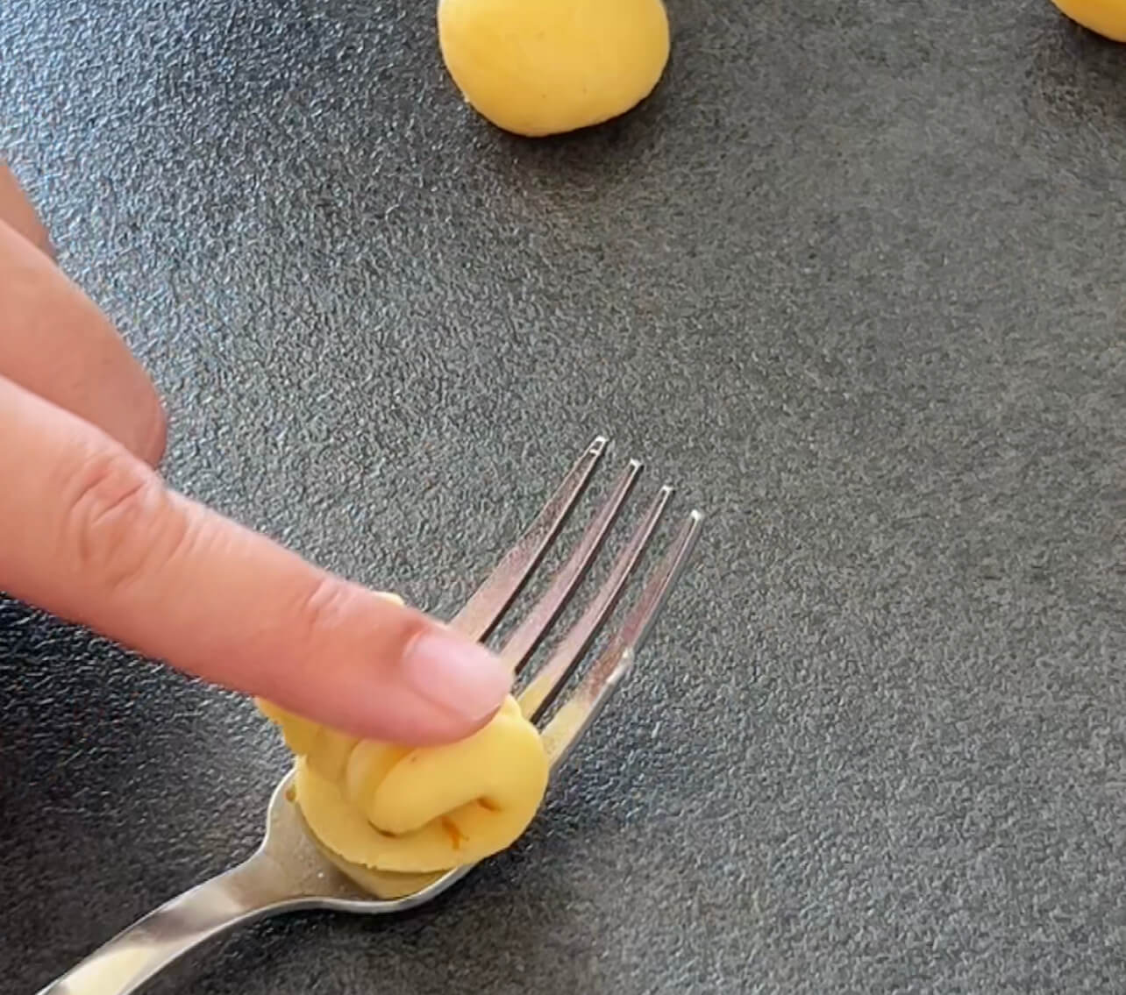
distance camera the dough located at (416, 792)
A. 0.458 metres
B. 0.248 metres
B
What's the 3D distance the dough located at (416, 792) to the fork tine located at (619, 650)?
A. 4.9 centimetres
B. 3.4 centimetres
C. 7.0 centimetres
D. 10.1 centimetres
B
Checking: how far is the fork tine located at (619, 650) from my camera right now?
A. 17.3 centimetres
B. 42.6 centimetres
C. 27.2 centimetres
C
